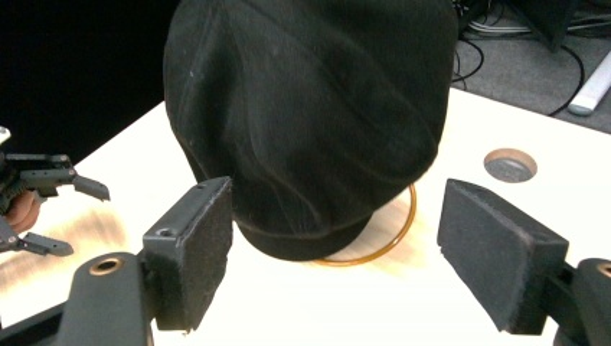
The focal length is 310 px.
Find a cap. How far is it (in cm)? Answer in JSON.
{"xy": [310, 121], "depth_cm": 15.2}
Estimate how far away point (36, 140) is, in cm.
99.8
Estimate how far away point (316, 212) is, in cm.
18.3
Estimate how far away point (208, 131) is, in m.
0.178
